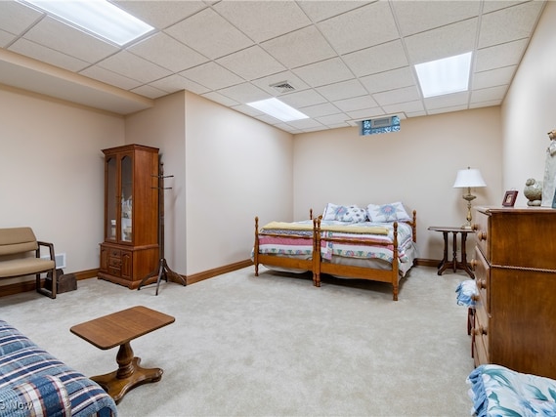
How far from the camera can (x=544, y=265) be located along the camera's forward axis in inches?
42.8

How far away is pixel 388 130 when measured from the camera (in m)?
5.27

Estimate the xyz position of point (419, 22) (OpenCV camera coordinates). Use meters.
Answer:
(1.21, -1.58, 2.39)

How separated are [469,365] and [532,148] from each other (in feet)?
6.75

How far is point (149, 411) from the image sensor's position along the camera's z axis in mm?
1593

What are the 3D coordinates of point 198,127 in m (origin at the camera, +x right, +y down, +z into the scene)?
(-1.14, -1.18, 4.23)

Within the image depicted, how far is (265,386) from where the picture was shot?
5.88 ft

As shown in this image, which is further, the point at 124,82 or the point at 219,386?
the point at 124,82

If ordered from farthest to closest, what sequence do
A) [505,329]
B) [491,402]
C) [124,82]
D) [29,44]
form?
[124,82], [29,44], [505,329], [491,402]

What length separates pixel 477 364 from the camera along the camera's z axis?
5.44ft

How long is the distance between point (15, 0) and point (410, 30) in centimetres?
318

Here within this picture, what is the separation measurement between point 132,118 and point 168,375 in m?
4.22

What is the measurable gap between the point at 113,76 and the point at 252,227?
9.79 ft

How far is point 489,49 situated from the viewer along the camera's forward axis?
2732 mm

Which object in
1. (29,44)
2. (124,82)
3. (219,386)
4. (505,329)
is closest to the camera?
(505,329)

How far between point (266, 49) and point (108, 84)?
7.63 ft

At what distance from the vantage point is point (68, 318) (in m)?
2.90

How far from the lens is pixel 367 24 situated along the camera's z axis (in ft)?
8.00

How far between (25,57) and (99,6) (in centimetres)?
150

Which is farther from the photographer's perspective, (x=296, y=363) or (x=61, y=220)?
(x=61, y=220)

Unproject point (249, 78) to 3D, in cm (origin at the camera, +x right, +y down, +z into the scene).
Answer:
(-34, -162, 358)

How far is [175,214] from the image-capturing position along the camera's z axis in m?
4.22

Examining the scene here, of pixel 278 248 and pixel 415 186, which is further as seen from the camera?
pixel 415 186
